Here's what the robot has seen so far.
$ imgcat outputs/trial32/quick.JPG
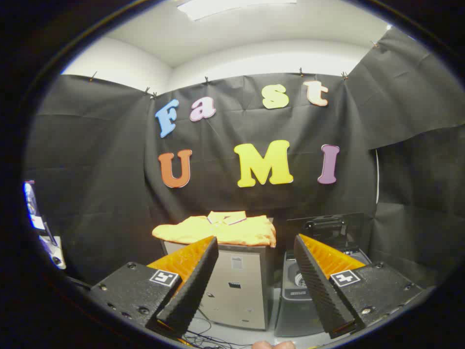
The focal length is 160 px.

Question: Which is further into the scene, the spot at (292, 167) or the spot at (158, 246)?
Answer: The spot at (158, 246)

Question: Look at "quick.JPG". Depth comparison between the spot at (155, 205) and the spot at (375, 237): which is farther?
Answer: The spot at (155, 205)

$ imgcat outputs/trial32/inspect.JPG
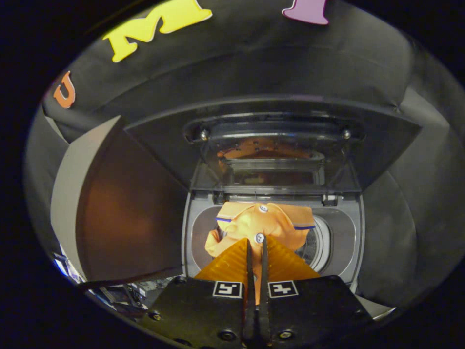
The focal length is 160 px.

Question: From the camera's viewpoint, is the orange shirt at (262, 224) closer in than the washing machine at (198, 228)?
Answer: Yes

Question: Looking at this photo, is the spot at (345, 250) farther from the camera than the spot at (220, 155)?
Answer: Yes

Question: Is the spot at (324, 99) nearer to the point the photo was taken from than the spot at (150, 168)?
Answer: Yes

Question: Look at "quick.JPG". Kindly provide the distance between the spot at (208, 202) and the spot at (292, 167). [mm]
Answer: Around 679 mm

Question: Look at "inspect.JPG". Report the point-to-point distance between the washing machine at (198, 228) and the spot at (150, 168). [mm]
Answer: Around 169 mm

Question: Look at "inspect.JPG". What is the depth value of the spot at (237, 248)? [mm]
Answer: Around 117 mm

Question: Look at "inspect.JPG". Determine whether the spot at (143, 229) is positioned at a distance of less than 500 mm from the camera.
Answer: Yes

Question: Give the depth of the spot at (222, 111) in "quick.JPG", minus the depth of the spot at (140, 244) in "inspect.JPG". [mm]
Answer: 909 mm

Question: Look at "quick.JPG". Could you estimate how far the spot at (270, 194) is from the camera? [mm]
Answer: Around 1064 mm

